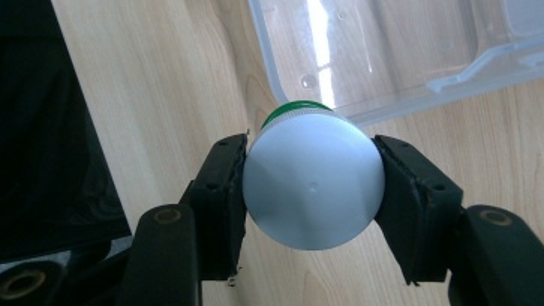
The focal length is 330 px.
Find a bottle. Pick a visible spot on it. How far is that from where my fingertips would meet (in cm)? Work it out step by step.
Where the fingertips would meet: pixel (306, 158), depth ≈ 11.2 cm
Bottle: pixel (309, 188), depth ≈ 8.8 cm
Forward = object depth - fingertip depth = 8.8 - 11.2 = -2.4 cm
Right of the fingertips ≈ -0.1 cm
Down from the fingertips ≈ 0.7 cm
Total distance = sqrt(forward^2 + right^2 + down^2) = sqrt((-2.4)^2 + (-0.1)^2 + 0.7^2) = 2.5 cm
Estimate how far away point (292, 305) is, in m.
0.28
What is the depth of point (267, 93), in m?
0.27
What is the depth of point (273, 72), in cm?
26.8
